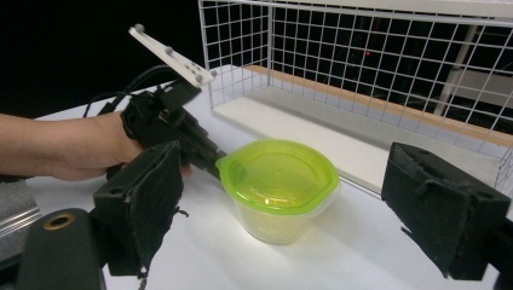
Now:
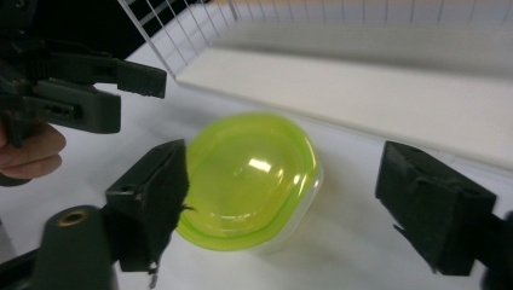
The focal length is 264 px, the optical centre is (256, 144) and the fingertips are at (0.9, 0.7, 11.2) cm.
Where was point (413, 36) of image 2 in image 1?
[399, 135]
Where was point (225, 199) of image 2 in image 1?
[265, 186]
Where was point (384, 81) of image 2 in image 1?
[377, 155]
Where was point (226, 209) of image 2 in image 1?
[264, 191]
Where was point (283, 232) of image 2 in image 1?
[312, 211]
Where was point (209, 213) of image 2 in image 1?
[250, 189]
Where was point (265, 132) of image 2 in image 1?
[299, 155]
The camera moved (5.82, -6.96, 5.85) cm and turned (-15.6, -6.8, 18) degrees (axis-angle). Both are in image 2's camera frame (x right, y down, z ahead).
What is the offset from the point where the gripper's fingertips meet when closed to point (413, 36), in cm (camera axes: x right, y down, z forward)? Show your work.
Same point in image 1: (399, 135)
Lens distortion: small
Corrected for the turn = (399, 135) rotated by (15.6, 6.8, -18) degrees = (431, 0)
Shift in y = 0 - 36 = -36 px
Pixels from centre = 0 - 144 = -144 px
Depth = (focal length · move down - pixels from centre · move ahead) / shift = (264 · (-6.96) - (-144) · 5.85) / (-36) = (-1837.44 - (-842.4)) / (-36) = -995.04 / (-36) = 27.6 cm
Right of the camera ≈ 16.6 cm
Down from the camera ≈ -11.5 cm
Offset = (right, down, depth) - fingertips = (16.6, -11.5, 27.6) - (0.9, 0.7, 11.2) = (15.7, -12.2, 16.4) cm
Would closing now pinch that exact spot? no
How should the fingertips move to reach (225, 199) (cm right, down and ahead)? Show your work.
Same point in image 1: (265, 186)
Lens distortion: small
Corrected for the turn = (265, 186) rotated by (15.6, 6.8, -18) degrees = (298, 105)
Shift in y = 105 - 199 = -94 px
Pixels from centre = 105 - 144 = -39 px
Depth = (focal length · move down - pixels from centre · move ahead) / shift = (264 · (-6.96) - (-39) · 5.85) / (-94) = (-1837.44 - (-228.15)) / (-94) = -1609.29 / (-94) = 17.1 cm
Right of the camera = (x - centre x) · depth / focal length = (225 - 256) · 17.1 / 264 = -2.0 cm
Down from the camera = (y - centre y) · depth / focal length = (199 - 144) · 17.1 / 264 = 3.6 cm
Offset = (right, down, depth) - fingertips = (-2.0, 3.6, 17.1) - (0.9, 0.7, 11.2) = (-2.9, 2.9, 5.9) cm
Would closing now pinch that exact spot? no
